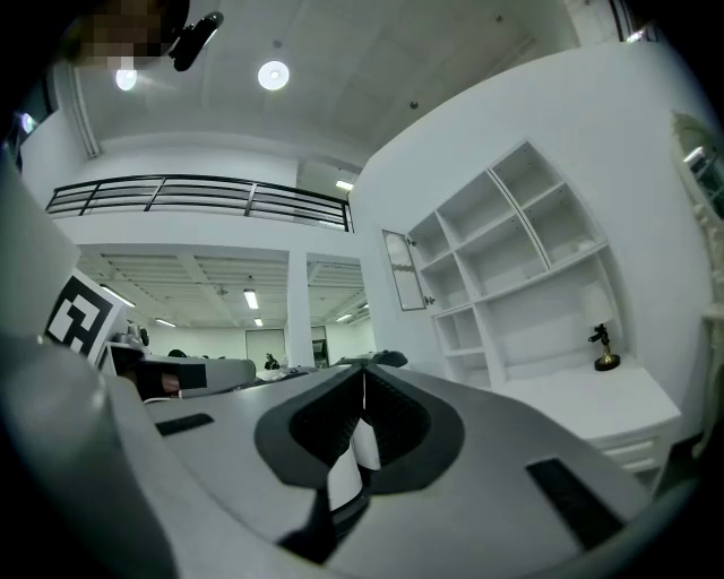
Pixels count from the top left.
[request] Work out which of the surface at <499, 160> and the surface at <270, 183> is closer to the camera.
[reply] The surface at <499, 160>.
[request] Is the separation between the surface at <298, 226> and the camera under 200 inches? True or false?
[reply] True.
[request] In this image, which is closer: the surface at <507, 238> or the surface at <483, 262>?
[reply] The surface at <507, 238>.
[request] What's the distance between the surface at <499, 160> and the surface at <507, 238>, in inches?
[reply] Roughly 17.7 inches.
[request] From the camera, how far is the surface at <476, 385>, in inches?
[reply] Roughly 37.2 inches.
